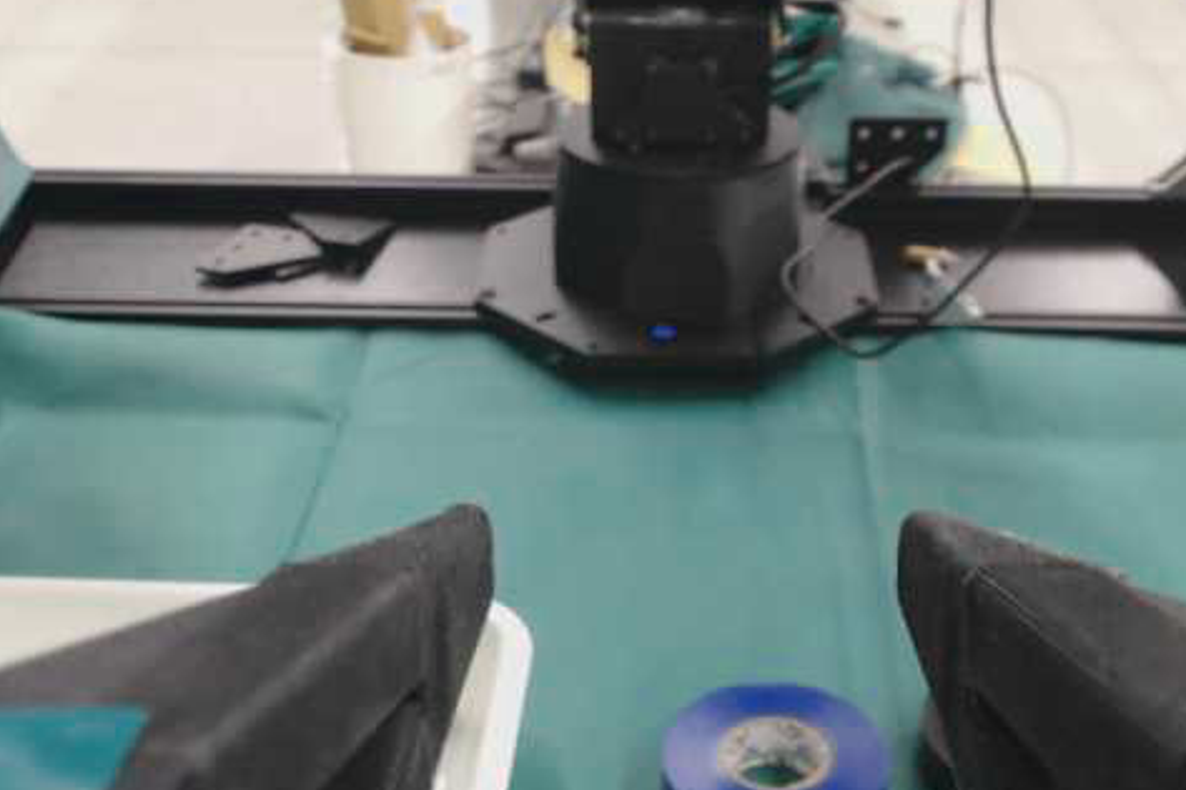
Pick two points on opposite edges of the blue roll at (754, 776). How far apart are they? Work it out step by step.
True size ≈ 7.3 cm
Edge pixels: (663, 776), (888, 776)
Size in pixels = 888 - 663 = 225 px
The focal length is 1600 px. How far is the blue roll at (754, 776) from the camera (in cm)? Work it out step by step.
Depth = focal length × true size / size in pixels = 1600 × 7.3 / 225 = 51.9 cm
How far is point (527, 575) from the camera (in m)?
0.65
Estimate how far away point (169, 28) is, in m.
3.51
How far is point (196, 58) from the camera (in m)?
3.33
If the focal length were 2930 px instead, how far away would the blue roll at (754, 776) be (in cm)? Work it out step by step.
Depth = focal length × true size / size in pixels = 2930 × 7.3 / 225 = 95.1 cm
